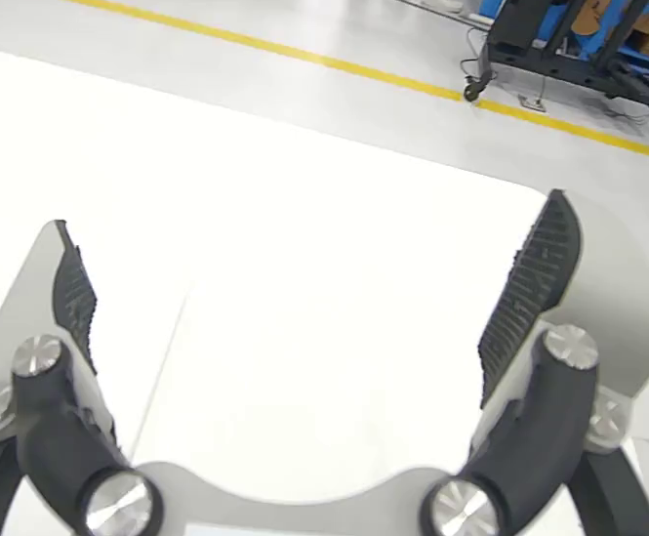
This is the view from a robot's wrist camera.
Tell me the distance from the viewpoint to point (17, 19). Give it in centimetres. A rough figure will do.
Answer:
178 cm
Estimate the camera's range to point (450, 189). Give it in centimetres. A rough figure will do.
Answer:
49 cm
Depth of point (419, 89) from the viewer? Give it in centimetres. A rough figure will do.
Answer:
218 cm
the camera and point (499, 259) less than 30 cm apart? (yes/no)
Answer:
no
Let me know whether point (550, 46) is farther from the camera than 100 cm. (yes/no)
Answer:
yes
